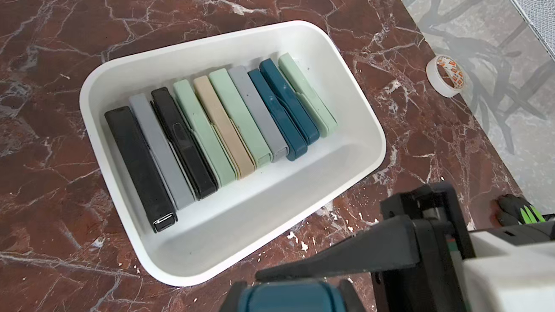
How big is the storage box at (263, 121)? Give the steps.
True size ≈ 35.6 cm
Edges: (109, 192), (354, 80)
Size in the image = √((354 - 109)² + (192 - 80)²) = 269 px
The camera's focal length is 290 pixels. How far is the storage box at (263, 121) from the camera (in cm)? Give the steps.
Distance from the camera = focal length · true size / size in the image = 290 · 35.6 / 269 = 38.4 cm
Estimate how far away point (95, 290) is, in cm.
30.1
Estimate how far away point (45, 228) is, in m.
0.304
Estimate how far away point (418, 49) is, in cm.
67.4
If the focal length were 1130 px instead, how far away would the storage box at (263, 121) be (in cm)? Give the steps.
Distance from the camera = focal length · true size / size in the image = 1130 · 35.6 / 269 = 149.5 cm
